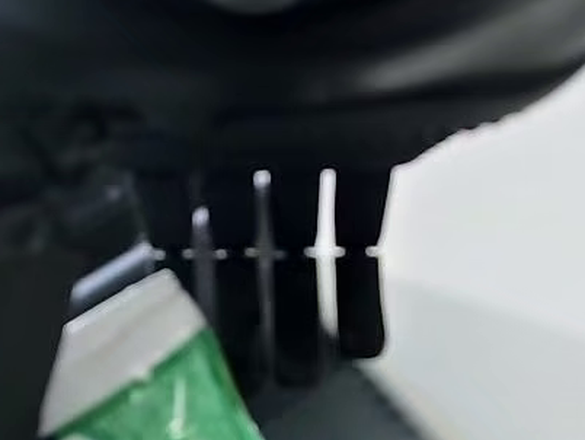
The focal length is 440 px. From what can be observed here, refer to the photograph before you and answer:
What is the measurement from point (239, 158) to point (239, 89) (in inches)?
0.86

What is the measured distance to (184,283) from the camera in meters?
0.12

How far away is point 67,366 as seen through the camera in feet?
0.23

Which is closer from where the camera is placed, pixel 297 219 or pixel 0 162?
pixel 0 162

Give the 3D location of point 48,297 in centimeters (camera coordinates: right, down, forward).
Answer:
(-3.5, 1.1, 6.1)

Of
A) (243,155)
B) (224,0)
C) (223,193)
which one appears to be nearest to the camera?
(224,0)

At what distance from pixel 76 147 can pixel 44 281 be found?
20 mm

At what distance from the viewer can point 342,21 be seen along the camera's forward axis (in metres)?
0.05

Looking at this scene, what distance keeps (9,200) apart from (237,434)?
0.07m

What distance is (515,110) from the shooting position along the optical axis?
64mm

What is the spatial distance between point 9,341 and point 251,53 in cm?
5.0

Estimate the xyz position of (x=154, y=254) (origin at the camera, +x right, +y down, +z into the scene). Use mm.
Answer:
(-41, 10, 128)

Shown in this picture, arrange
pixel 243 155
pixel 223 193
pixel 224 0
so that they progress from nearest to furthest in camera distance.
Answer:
pixel 224 0 < pixel 243 155 < pixel 223 193

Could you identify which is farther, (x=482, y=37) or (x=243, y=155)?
(x=243, y=155)

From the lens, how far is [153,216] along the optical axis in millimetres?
118

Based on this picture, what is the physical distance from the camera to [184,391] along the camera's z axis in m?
0.08

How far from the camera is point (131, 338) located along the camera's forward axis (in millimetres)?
79

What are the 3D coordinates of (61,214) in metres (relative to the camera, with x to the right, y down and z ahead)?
(-0.035, -0.001, 0.066)

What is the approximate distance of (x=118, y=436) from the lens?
2.97 inches

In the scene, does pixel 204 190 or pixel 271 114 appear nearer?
pixel 271 114

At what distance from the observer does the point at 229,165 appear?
8.2 cm

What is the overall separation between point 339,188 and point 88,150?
2.37 inches

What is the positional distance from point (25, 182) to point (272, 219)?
61 mm
